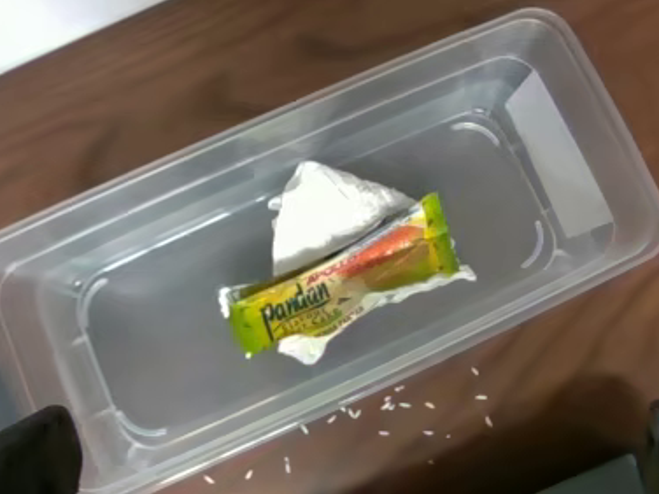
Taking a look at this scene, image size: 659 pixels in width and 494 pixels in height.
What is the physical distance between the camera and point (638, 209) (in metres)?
0.34

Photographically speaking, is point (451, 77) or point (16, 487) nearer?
point (16, 487)

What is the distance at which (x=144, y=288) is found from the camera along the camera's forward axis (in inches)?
13.98

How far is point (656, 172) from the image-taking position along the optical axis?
361 mm

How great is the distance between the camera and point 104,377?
1.145 feet

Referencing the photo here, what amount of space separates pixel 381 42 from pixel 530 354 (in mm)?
223

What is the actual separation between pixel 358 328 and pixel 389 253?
0.06 metres

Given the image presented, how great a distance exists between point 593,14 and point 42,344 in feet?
1.35

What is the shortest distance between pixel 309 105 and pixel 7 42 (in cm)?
20.2

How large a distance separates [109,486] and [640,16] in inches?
17.85

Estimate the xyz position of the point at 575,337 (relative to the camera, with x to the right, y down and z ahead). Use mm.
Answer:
(153, 56, 348)

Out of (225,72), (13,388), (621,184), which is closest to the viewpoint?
(13,388)

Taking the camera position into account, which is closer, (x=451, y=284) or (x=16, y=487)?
(x=16, y=487)

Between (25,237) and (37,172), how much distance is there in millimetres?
90

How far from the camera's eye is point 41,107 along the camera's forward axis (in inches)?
14.80

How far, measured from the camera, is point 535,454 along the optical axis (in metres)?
0.34

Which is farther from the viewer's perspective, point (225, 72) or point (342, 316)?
point (225, 72)

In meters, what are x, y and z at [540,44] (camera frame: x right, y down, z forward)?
(0.114, -0.109, 0.303)

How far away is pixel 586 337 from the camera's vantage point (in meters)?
0.35

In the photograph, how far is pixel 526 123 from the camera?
0.35 m

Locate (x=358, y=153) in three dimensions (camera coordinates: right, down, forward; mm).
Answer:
(19, -60, 363)

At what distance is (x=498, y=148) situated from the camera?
0.36m

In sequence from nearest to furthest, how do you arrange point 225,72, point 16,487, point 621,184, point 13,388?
point 16,487 < point 13,388 < point 621,184 < point 225,72
